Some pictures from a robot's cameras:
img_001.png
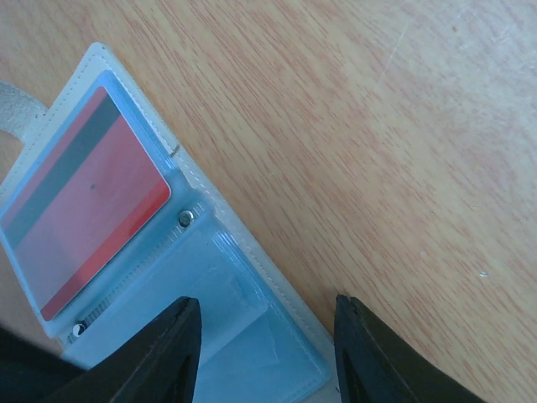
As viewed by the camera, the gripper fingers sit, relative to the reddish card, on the right.
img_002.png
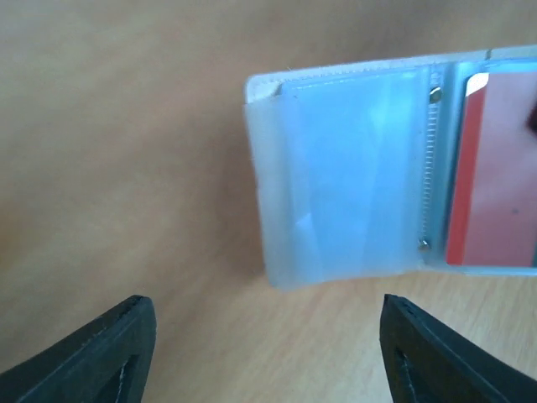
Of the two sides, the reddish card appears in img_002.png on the right.
